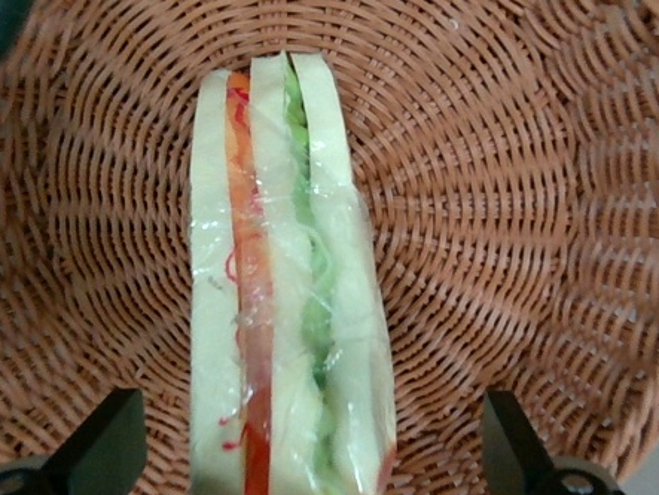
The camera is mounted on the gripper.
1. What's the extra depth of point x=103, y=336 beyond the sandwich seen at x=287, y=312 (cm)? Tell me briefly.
Point x=103, y=336 is farther from the camera than the sandwich seen at x=287, y=312 by 10.5 centimetres.
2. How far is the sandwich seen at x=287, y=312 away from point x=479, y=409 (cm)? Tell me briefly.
The distance of the sandwich seen at x=287, y=312 from point x=479, y=409 is about 12.8 centimetres.
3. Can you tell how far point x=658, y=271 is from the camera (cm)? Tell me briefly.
Measured from the camera, point x=658, y=271 is 18.8 centimetres away.
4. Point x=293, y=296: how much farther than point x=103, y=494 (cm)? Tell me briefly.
Behind point x=103, y=494, at a greater camera distance, sits point x=293, y=296, by 2.4 centimetres.
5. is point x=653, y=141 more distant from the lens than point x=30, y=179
no
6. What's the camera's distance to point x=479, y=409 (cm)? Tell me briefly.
Seen from the camera, point x=479, y=409 lies at a depth of 24.3 centimetres.
